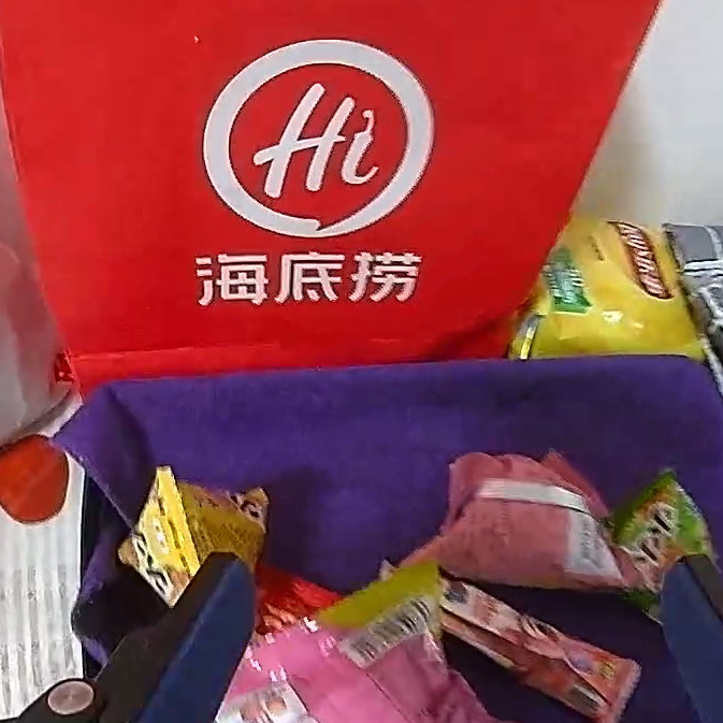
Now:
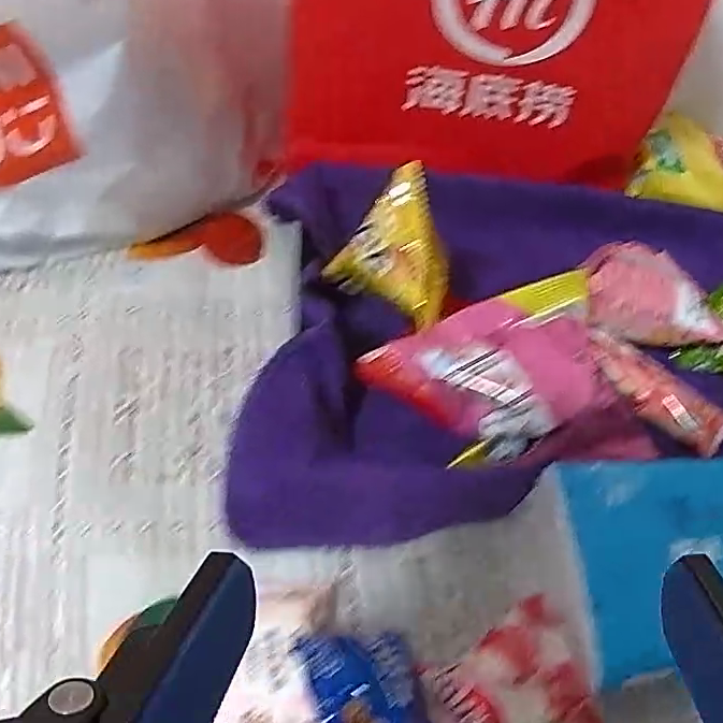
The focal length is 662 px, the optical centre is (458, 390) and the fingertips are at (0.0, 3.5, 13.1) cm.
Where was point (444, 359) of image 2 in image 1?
out of view
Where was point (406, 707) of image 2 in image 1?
out of view
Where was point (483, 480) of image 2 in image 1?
out of view
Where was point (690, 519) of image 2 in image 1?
out of view
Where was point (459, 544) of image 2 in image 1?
out of view
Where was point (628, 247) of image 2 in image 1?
[502, 471]
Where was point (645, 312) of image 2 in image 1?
[526, 560]
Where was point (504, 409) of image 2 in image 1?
out of view
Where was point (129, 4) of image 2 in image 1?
out of view
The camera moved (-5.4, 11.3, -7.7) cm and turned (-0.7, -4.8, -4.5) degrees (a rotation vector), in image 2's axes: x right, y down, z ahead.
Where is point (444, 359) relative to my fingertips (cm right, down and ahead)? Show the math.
In image 1: out of view, so can't triangulate
Depth ~ 26.7 cm
Right of the camera = (x - centre x) * depth / focal length = (444 - 458) * 26.7 / 662 = -0.6 cm
Down from the camera = (y - centre y) * depth / focal length = (359 - 390) * 26.7 / 662 = -1.3 cm
Offset = (right, down, depth) - fingertips = (-0.6, -1.3, 26.7) - (0.0, 3.5, 13.1) = (-0.6, -4.8, 13.6) cm
Between the fingers? no
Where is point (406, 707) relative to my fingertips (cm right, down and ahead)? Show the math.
In image 1: out of view, so can't triangulate
Depth ~ 21.0 cm
Right of the camera ~ -1.8 cm
Down from the camera ~ 11.0 cm
Offset = (right, down, depth) - fingertips = (-1.8, 11.0, 21.0) - (0.0, 3.5, 13.1) = (-1.8, 7.5, 7.9) cm
Between the fingers? no
